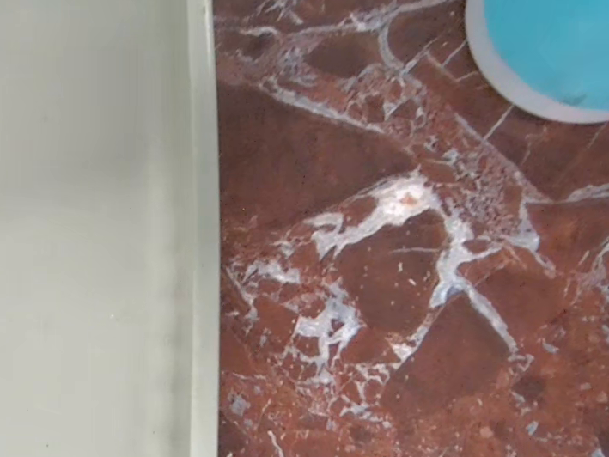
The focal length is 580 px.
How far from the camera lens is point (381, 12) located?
0.914ft

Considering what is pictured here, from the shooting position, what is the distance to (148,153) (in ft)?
0.826

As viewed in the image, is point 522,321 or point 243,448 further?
point 522,321

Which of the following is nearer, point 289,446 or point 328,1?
point 289,446

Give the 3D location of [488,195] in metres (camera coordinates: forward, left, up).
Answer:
(0.274, -0.068, 0.011)

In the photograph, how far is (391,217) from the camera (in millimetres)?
266

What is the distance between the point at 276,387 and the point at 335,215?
0.072 m

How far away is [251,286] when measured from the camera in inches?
9.88

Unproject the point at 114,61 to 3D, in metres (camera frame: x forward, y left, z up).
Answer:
(0.255, 0.084, 0.071)

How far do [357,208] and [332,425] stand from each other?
0.275 feet

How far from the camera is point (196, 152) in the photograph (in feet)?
0.631

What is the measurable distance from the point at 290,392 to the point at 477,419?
0.231 feet

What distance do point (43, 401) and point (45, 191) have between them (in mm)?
87

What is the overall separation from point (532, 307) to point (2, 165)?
0.227 m

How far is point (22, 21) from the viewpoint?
0.821ft

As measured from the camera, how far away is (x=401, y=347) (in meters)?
0.258

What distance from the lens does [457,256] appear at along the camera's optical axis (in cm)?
26.8

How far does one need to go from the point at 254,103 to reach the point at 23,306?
0.131m

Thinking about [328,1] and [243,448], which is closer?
[243,448]

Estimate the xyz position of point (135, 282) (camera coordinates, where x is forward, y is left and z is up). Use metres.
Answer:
(0.242, 0.071, -0.021)

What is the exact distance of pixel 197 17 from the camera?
0.199m
